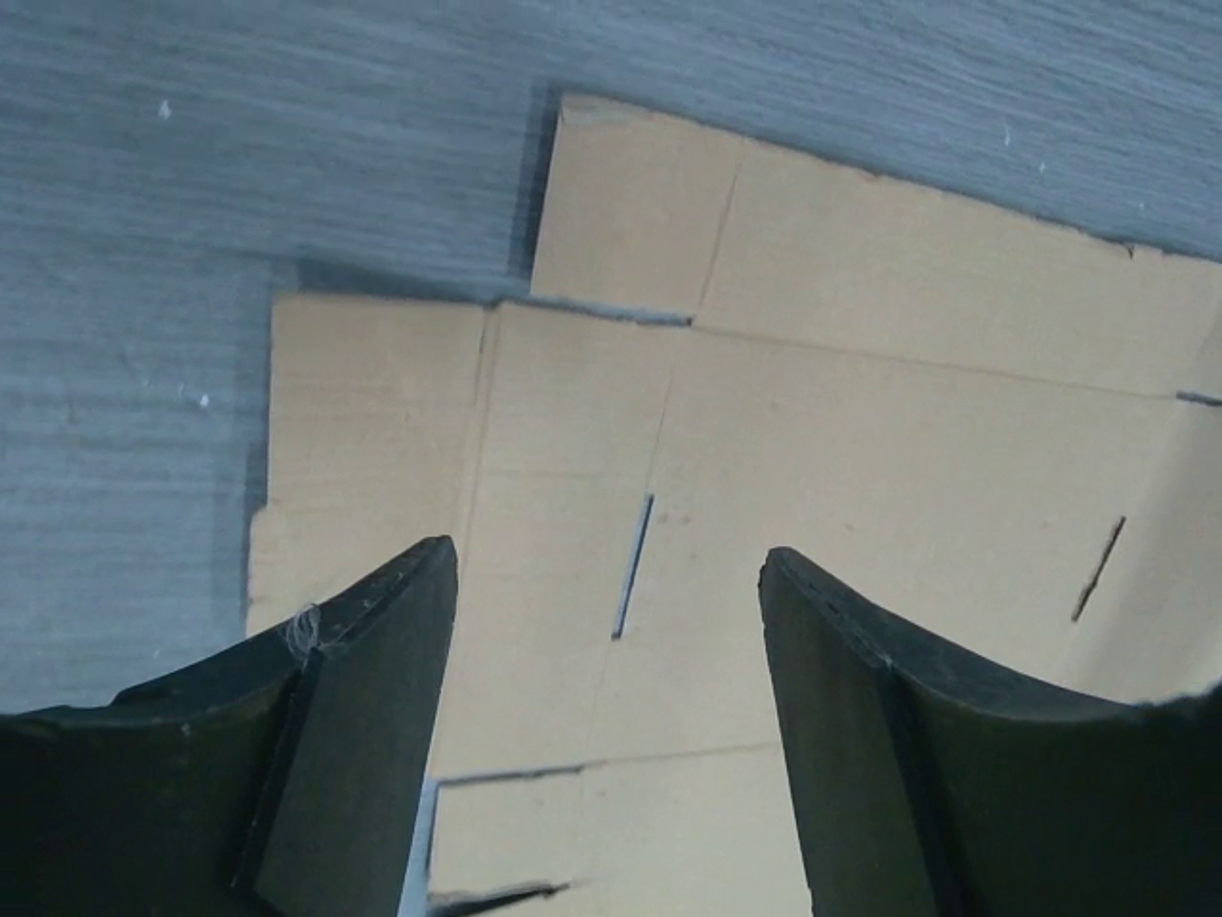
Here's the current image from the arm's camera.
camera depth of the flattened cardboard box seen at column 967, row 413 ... 11.9 inches
